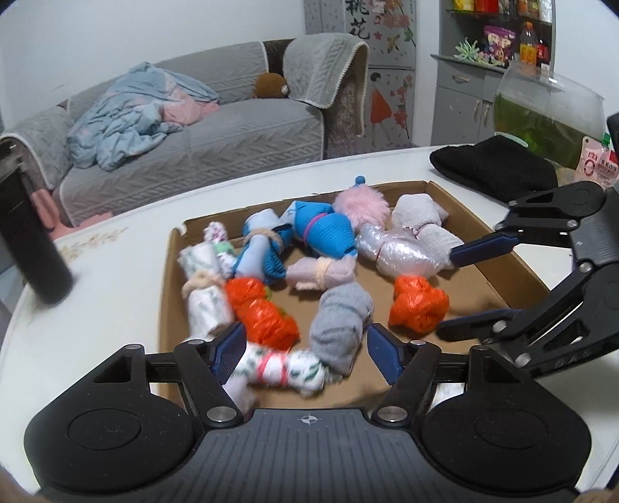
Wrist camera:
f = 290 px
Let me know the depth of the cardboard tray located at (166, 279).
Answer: Approx. 23.5 cm.
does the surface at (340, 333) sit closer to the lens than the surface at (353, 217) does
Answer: Yep.
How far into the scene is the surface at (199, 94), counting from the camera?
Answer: Approx. 126.4 cm.
